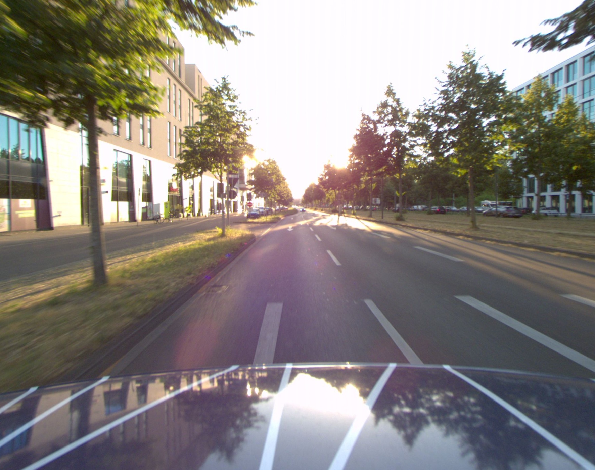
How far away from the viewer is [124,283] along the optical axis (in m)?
6.21

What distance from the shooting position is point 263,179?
3220 cm

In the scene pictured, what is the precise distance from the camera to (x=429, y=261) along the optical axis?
28.8 feet

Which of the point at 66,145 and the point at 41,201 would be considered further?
the point at 66,145

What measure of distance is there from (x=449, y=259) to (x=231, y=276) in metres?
6.21

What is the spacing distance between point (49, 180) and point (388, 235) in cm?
2186

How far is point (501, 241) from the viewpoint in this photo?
11338 millimetres

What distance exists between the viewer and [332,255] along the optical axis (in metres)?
10.2

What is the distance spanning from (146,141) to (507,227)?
33781 mm

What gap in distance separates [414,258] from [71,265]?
10764 millimetres

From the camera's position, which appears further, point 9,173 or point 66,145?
point 66,145

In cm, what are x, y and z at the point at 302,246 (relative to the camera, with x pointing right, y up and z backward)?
(18, -44, -1298)

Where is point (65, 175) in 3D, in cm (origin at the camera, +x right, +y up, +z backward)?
(-1654, 424, -2107)

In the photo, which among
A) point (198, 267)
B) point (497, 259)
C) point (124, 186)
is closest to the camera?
point (198, 267)

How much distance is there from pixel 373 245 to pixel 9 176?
20.6m

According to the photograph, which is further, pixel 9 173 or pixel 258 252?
pixel 9 173

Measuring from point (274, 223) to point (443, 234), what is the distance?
17486 millimetres

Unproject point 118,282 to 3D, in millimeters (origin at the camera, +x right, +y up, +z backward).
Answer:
(-3573, -936, -6101)

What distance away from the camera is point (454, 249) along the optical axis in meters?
10.7

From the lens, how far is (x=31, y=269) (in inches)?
355

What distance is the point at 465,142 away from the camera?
45.6 feet

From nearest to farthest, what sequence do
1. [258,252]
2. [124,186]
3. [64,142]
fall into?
[258,252], [64,142], [124,186]

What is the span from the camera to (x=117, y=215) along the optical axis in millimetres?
27843
